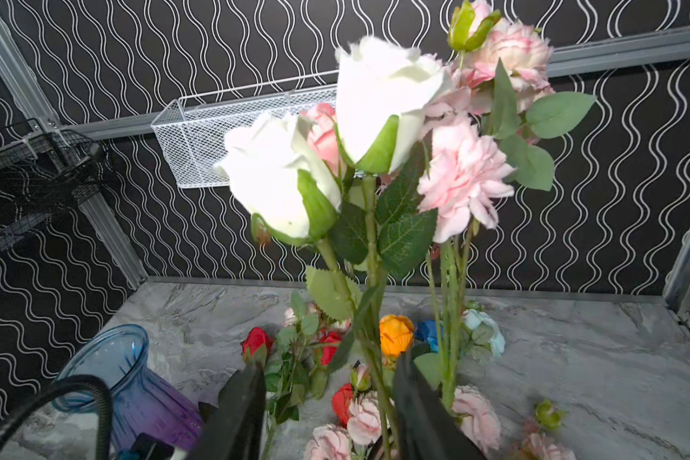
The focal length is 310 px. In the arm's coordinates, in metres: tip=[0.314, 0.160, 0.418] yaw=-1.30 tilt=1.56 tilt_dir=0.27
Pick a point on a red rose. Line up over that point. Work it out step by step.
Red rose: at (343, 396)
Spot straight below the gripper: below the image
Offset right in the image ~ -0.040 m
Offset up in the image ~ 0.208 m
Image right, in the arm's axes = (cos(yaw), sin(yaw)) = (cos(-1.30), sin(-1.30)) = (0.267, -0.964)
Image up, in the arm's axes = (-sin(yaw), cos(yaw)) = (0.964, 0.267)
Move = offset right * image right + offset up * image up = -0.040 * (0.267, -0.964) + 0.208 * (0.964, 0.267) = (0.190, 0.094) m
New position = tip + move = (0.314, 0.160) + (0.190, 0.094) = (0.504, 0.254) m
Length of the move = sqrt(0.190**2 + 0.094**2) = 0.212 m
Lined up before the move (within 0.02 m)? 0.212 >= 0.02, so no
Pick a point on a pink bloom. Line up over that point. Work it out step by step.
Pink bloom: at (461, 183)
Spot straight below the gripper: below the image
Offset right in the image ~ 0.073 m
Offset up in the image ~ 0.088 m
Image right, in the arm's axes = (cos(yaw), sin(yaw)) = (cos(-1.30), sin(-1.30)) = (0.267, -0.964)
Image up, in the arm's axes = (-sin(yaw), cos(yaw)) = (0.964, 0.267)
Move = offset right * image right + offset up * image up = 0.073 * (0.267, -0.964) + 0.088 * (0.964, 0.267) = (0.104, -0.047) m
New position = tip + move = (0.314, 0.160) + (0.104, -0.047) = (0.418, 0.113) m
Length of the move = sqrt(0.104**2 + (-0.047)**2) = 0.114 m
Lined up before the move (within 0.02 m)? 0.114 >= 0.02, so no
